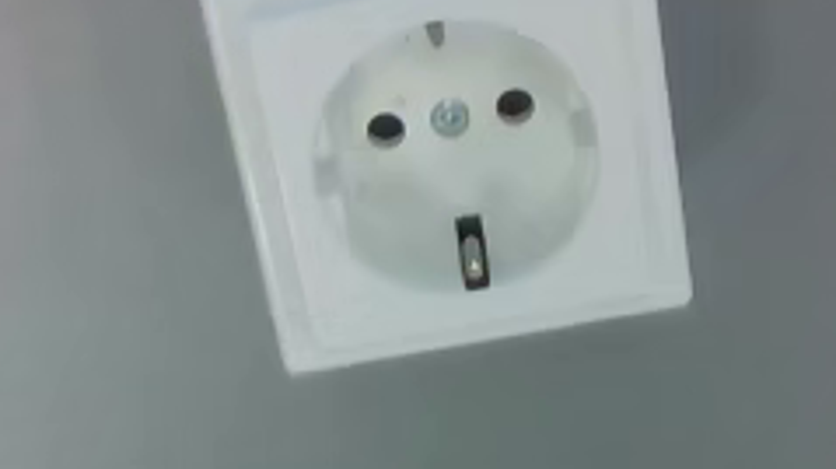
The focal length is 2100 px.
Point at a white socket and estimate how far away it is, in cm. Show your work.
Location: (431, 12)
Endpoints: (233, 130), (660, 55)
Apparent span = √((660 − 233)² + (130 − 55)²) = 434 px
Actual span ≈ 6.0 cm
Depth = focal length × actual span ÷ apparent span = 2100 × 6.0 ÷ 434 = 29.0 cm
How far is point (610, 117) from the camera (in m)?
0.292
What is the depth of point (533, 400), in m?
0.366
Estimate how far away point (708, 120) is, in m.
0.342
